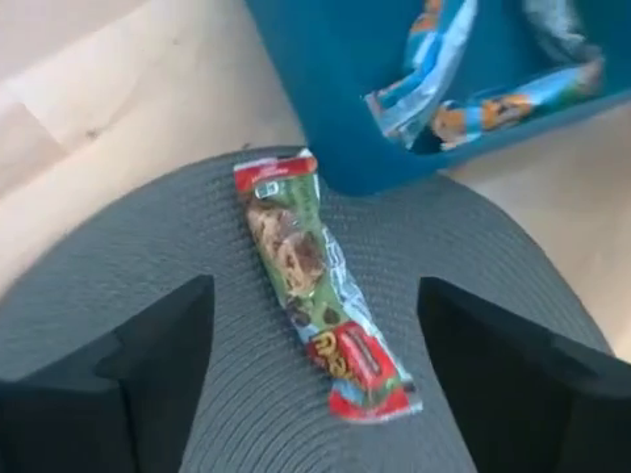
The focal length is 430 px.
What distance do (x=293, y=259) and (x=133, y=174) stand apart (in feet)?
0.291

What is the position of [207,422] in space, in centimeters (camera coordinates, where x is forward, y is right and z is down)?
(18.3, -4.8, 8.2)

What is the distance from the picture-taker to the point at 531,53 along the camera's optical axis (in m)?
0.304

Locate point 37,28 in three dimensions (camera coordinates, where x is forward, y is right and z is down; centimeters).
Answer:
(19.9, -13.9, -10.5)

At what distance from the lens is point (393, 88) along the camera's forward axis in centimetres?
23.7

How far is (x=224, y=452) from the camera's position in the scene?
0.598 ft

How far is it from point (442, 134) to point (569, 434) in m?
0.201

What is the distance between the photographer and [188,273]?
19.4cm

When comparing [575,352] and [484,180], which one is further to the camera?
[484,180]

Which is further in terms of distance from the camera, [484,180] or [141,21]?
[484,180]

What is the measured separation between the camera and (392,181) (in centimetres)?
20.7

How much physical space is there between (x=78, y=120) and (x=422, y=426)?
226 mm

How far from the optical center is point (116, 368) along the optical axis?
0.061 meters

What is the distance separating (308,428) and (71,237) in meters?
0.139

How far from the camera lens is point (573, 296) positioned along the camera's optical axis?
10.46 inches

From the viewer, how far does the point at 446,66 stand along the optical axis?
0.242 metres

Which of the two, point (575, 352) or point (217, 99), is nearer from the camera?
point (575, 352)

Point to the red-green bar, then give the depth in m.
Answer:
[322,306], 0.189 m
